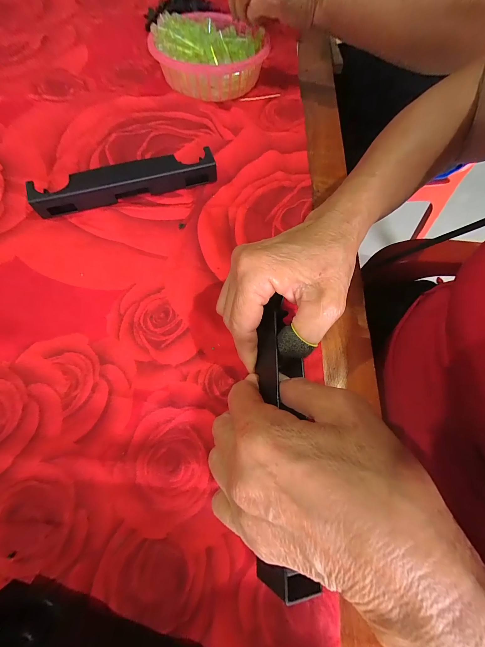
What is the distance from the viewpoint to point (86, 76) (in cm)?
38.3

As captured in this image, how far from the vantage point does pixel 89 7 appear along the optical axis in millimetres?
486

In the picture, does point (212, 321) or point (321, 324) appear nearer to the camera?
point (321, 324)

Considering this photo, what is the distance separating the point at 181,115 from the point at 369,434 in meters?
0.442

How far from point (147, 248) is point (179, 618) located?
0.278 meters

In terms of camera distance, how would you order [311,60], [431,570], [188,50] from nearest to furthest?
[431,570] < [188,50] < [311,60]

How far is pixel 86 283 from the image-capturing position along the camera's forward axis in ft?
0.786

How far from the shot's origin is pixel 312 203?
297 millimetres

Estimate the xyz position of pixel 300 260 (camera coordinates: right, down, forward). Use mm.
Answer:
(38, -41, 165)

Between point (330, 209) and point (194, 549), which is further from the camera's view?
point (330, 209)

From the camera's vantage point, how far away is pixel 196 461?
0.176 m

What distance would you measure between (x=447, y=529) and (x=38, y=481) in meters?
0.227

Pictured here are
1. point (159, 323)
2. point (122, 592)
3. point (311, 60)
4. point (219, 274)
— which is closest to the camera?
point (122, 592)

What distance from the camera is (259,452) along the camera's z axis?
11.6cm

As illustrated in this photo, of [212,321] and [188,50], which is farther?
[188,50]

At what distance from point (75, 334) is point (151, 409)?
0.097 m

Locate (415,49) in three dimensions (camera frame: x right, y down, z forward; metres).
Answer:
(0.224, -0.355, 0.327)

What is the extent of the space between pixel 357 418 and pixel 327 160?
1.133 feet

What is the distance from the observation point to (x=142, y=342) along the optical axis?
8.58 inches

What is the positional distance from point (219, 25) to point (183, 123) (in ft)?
0.646

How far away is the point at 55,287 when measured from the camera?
235 mm

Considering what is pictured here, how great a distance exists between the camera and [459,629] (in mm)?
82

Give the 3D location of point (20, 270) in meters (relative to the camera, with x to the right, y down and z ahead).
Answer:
(-0.211, -0.050, 0.239)
